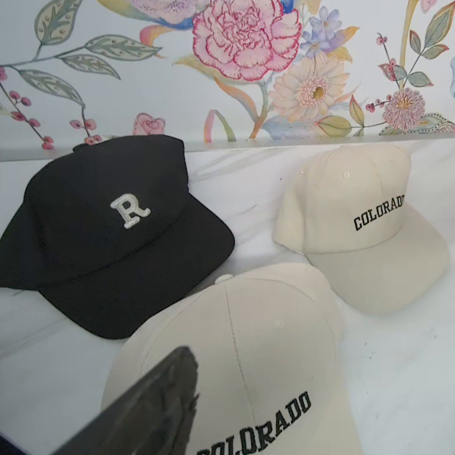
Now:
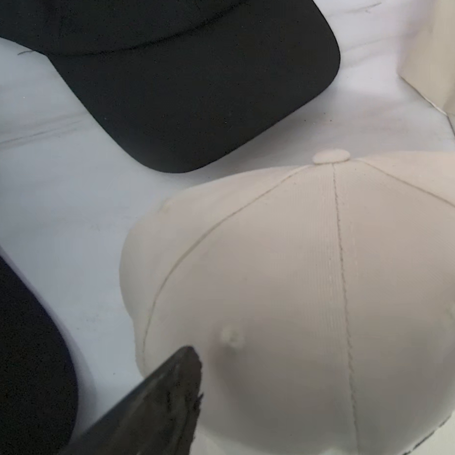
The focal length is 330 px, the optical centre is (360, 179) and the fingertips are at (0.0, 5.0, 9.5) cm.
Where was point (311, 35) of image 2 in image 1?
[214, 232]
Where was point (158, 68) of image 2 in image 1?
[118, 275]
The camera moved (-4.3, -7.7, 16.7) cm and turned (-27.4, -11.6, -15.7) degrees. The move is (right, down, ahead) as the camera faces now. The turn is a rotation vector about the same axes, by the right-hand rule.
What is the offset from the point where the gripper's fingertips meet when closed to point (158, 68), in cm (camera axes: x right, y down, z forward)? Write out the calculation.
Same point in image 1: (118, 275)
Lens distortion: small
Corrected for the turn = (118, 275) rotated by (27.4, 11.6, 15.7) degrees = (211, 59)
Disparity in x = 211 - 158 = 53 px
Pixels from centre = 211 - 360 = -149 px
Depth = (focal length * move right - pixels from centre * move ahead) / disparity = (330 * (-4.3) - (-149) * 16.7) / 53 = (-1419 - (-2488.3)) / 53 = 1069.3 / 53 = 20.2 cm
Right of the camera ≈ -12.4 cm
Down from the camera ≈ -6.3 cm
Offset = (right, down, depth) - fingertips = (-12.4, -6.3, 20.2) - (0.0, 5.0, 9.5) = (-12.4, -11.3, 10.7) cm
Between the fingers? no
